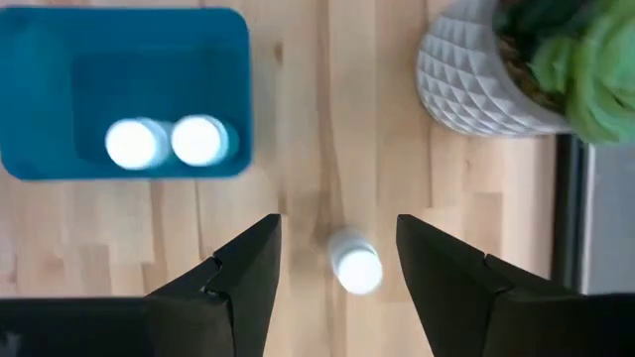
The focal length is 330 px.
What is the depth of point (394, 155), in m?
0.321
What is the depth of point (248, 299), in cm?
7.0
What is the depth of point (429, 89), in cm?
28.6
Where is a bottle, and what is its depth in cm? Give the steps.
Location: (356, 270)
Endpoints: (333, 272), (376, 251)
Size in pixels = sqrt((376 - 333)^2 + (272 - 251)^2) = 48 px
Actual size ≈ 3.9 cm
Distance = focal length * actual size / size in pixels = 330 * 3.9 / 48 = 26.8 cm
